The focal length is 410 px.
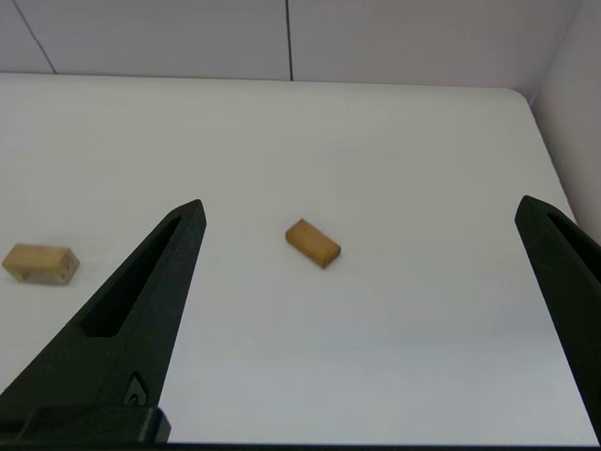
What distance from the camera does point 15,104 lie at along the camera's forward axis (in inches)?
25.02

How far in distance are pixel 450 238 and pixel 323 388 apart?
0.720 ft

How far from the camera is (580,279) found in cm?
8.8

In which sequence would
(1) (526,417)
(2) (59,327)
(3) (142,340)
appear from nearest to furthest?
(3) (142,340)
(1) (526,417)
(2) (59,327)

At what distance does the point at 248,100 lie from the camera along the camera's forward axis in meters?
0.624

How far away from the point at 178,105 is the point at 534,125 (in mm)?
527

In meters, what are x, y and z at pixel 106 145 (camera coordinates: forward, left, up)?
(0.572, 0.268, 0.111)

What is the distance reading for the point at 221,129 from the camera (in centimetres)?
58.3

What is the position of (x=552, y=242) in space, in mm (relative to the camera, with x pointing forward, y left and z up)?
(101, -65, -4)

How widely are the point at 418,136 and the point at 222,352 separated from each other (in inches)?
15.20

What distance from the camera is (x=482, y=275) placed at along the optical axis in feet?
1.385

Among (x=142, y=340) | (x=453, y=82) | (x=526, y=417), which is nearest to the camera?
(x=142, y=340)

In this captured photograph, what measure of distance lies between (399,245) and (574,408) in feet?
0.721

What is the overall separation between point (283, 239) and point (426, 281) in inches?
6.43

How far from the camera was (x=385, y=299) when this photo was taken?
0.410m

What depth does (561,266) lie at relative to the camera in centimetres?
9.6

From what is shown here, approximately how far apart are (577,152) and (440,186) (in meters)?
0.182

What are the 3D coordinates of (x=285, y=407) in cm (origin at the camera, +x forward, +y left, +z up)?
(35.2, 1.3, -15.9)

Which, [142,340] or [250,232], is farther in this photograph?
[250,232]

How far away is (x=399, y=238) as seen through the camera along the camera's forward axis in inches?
17.97

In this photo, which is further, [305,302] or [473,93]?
[473,93]

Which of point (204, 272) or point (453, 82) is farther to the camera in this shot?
point (453, 82)

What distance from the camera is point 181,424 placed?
0.347m
